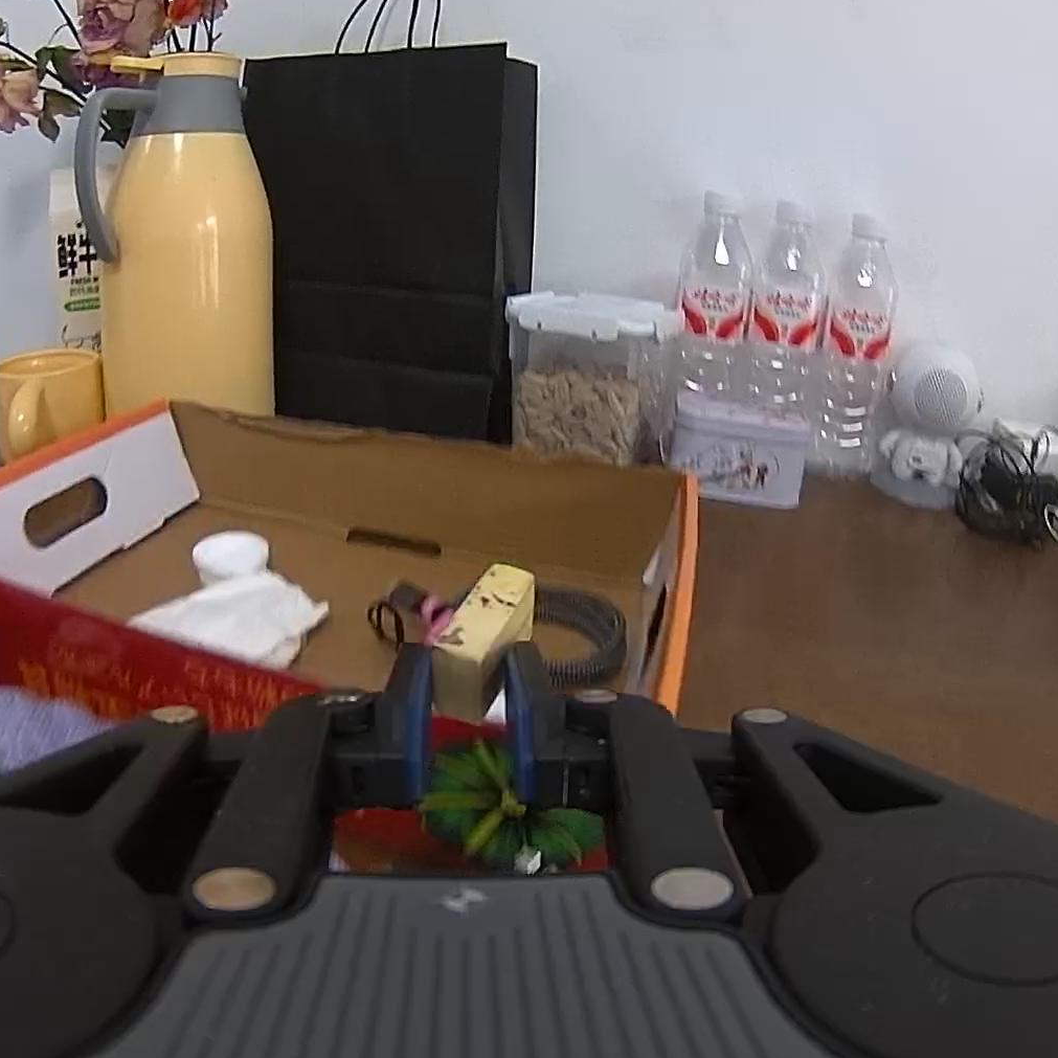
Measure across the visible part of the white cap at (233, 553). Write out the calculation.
True size ≈ 4.2 cm
Endpoints: (192, 563), (269, 546)
Size in the image = sqrt((269 - 192)^2 + (563 - 546)^2) = 79 px
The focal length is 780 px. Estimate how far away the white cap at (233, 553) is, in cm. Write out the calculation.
Distance = focal length * true size / size in the image = 780 * 4.2 / 79 = 41.5 cm
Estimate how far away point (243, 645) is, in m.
0.328
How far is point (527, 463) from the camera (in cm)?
41.8
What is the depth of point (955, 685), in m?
0.330
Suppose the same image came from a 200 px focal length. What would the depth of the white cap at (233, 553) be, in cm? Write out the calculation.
Distance = focal length * true size / size in the image = 200 * 4.2 / 79 = 10.6 cm
